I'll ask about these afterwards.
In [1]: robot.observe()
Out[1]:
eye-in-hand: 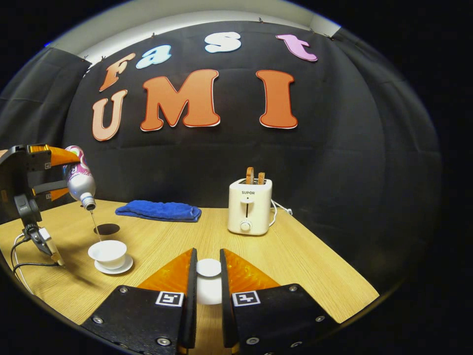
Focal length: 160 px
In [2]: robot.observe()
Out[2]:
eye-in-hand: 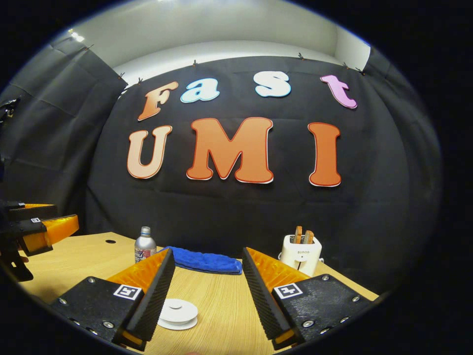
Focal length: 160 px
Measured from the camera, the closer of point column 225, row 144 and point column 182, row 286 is point column 182, row 286.
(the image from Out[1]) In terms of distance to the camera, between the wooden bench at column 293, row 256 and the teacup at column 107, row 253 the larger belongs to the wooden bench.
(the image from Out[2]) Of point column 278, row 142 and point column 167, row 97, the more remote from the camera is point column 167, row 97.
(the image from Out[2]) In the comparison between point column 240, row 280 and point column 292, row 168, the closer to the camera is point column 240, row 280.
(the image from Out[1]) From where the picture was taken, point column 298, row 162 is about 585 mm away.
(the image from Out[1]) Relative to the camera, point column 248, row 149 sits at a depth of 593 mm.
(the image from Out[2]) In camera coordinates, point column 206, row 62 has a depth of 828 mm.
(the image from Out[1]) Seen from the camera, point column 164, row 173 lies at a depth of 634 mm.
